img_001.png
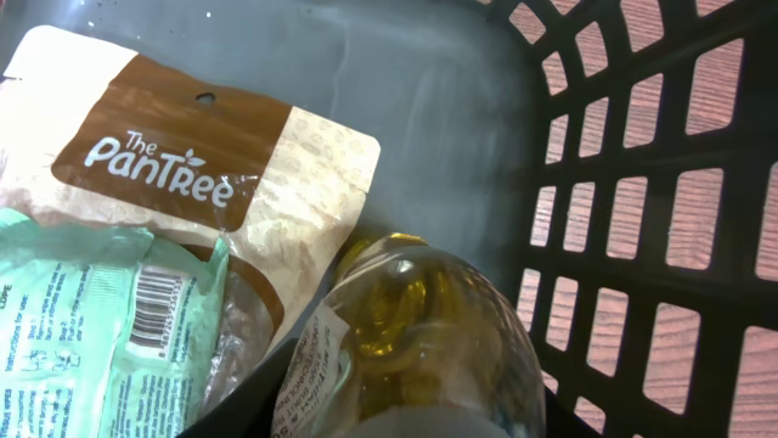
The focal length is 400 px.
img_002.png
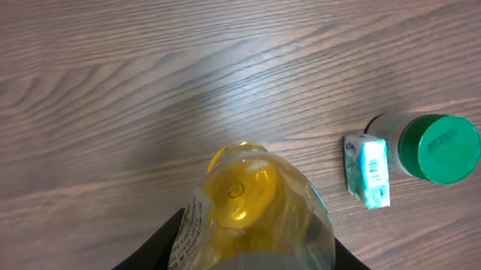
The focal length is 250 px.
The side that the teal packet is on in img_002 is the right.
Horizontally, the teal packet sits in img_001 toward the left.
